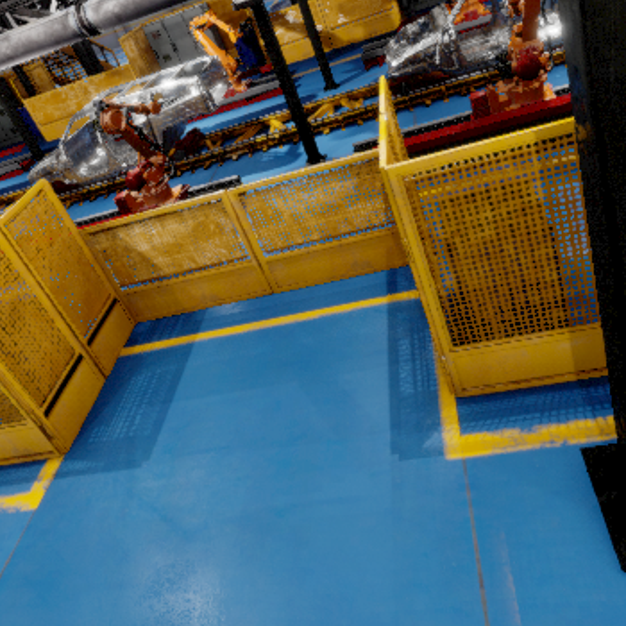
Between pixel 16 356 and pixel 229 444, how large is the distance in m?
2.28

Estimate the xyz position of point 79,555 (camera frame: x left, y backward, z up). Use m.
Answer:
(1.96, -5.23, -1.96)

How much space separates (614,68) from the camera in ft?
6.54

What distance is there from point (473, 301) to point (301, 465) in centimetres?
201

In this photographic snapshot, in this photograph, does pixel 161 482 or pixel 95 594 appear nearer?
pixel 95 594

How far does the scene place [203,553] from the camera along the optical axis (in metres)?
4.83

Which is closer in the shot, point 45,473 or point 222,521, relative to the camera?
point 222,521

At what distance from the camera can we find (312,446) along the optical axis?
522cm

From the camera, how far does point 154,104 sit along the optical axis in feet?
30.3

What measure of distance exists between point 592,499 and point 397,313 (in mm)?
2529

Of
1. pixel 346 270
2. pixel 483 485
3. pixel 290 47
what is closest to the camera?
pixel 483 485

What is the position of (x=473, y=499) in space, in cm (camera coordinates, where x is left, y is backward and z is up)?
(-113, -439, -127)

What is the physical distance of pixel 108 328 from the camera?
23.4 feet

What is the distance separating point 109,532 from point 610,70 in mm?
5123

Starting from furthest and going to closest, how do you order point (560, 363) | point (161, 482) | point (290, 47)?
1. point (290, 47)
2. point (161, 482)
3. point (560, 363)

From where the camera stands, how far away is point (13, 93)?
19.3m

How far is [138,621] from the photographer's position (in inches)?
181

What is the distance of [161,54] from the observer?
674 inches

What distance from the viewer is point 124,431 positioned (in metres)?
6.18

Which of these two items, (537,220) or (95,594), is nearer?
(537,220)

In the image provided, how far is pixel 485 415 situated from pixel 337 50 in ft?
43.0

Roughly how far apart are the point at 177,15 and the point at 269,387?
14.8 metres

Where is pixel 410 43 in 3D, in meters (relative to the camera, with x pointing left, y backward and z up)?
(-1.92, -10.51, 5.30)
